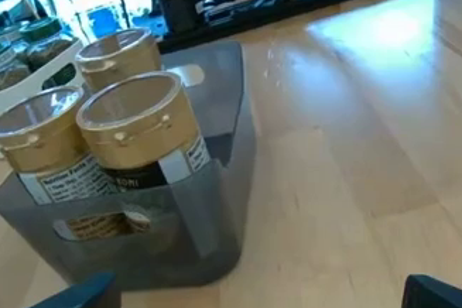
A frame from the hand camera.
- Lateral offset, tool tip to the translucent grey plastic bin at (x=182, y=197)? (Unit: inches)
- Left by 1.2 in.
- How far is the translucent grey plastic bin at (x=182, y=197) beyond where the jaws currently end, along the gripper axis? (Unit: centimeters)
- 12.9 cm.
